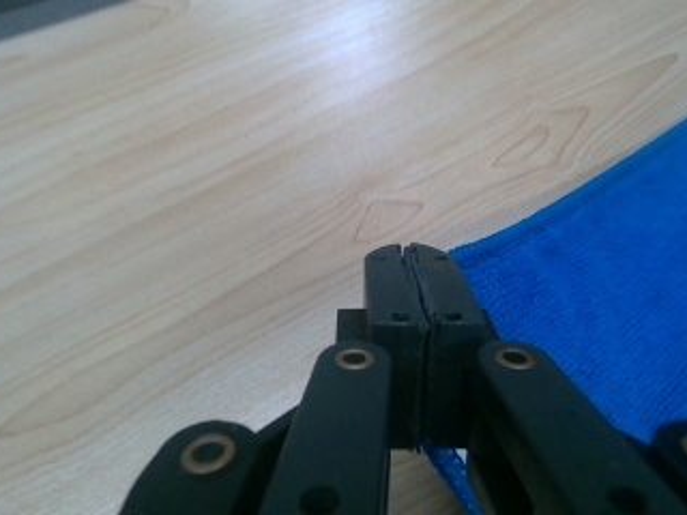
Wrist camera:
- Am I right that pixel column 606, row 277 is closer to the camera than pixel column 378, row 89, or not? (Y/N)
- Y
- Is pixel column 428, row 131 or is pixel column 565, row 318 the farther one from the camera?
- pixel column 428, row 131
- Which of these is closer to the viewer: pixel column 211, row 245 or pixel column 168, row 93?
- pixel column 211, row 245
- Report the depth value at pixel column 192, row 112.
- 20.5 cm
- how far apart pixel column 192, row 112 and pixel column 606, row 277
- 18.0 cm
